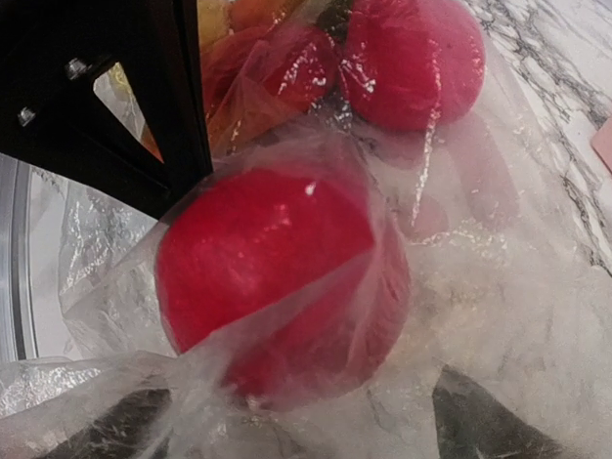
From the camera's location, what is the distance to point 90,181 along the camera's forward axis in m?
0.09

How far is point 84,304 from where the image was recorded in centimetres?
14.1

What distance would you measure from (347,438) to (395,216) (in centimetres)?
10.1

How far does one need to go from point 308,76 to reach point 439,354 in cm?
13.9

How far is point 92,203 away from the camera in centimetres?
16.2

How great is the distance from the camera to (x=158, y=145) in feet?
0.27

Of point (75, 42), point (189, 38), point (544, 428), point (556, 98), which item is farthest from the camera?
point (556, 98)

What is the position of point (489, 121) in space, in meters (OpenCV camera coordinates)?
(0.112, -0.065, 0.177)

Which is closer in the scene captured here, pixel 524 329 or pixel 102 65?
pixel 102 65

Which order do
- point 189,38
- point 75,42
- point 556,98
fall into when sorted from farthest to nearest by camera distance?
point 556,98 > point 189,38 > point 75,42

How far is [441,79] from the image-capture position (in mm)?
125

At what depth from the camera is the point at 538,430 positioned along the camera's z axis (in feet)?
0.36

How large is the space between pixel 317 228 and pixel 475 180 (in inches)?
4.72

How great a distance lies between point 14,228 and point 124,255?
0.319 feet

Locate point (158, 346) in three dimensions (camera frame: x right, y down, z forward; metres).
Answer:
(-0.067, 0.053, 0.137)

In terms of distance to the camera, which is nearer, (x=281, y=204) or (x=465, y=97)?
(x=281, y=204)

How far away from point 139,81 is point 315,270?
61 millimetres

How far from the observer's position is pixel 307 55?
0.14m

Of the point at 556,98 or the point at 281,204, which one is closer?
the point at 281,204

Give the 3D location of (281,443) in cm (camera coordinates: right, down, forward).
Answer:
(-1.0, 8.7, 11.7)

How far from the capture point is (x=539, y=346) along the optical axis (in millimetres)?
127

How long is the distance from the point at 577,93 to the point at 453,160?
0.511ft

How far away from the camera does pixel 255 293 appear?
0.252 ft
